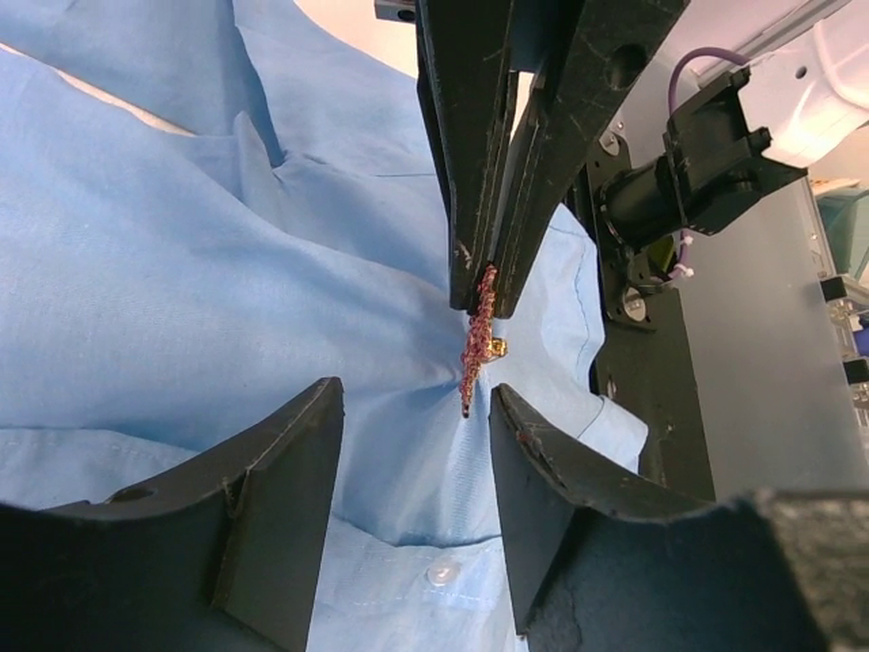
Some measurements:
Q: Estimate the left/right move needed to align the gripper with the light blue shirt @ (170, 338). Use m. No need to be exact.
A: 0.08 metres to the left
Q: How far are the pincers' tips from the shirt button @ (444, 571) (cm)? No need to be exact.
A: 7 centimetres
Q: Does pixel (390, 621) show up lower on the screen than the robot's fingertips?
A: yes
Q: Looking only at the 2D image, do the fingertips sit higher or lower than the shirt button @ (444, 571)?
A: higher
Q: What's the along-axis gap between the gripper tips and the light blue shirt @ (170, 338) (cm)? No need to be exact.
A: 3 centimetres
